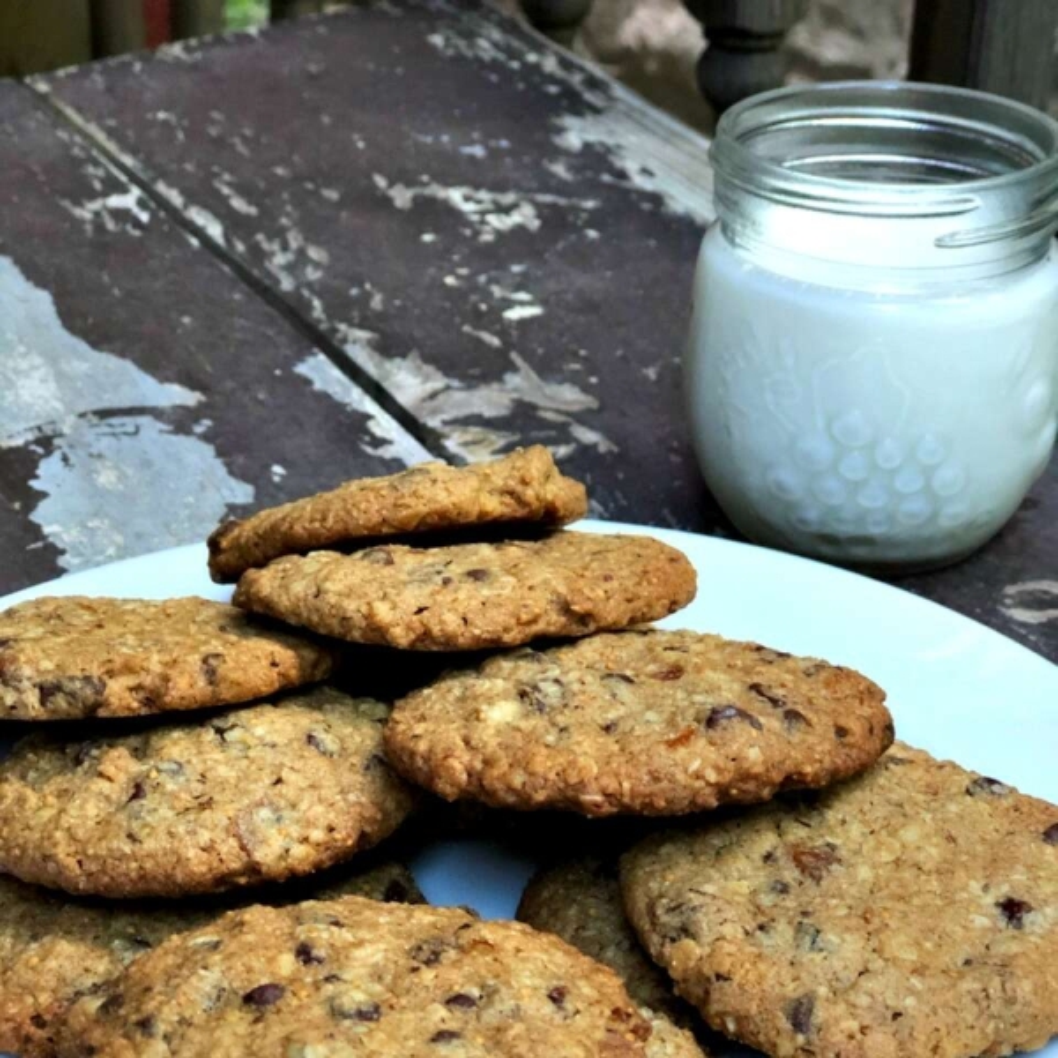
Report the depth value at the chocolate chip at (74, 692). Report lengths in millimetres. About 400 millimetres.
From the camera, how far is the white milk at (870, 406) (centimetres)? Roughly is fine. Depth: 50 centimetres.
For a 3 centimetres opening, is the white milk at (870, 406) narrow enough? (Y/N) N.
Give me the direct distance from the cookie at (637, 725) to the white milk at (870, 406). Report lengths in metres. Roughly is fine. Roughly 0.13 metres in a straight line.
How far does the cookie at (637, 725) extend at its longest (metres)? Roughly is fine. 0.08 metres.
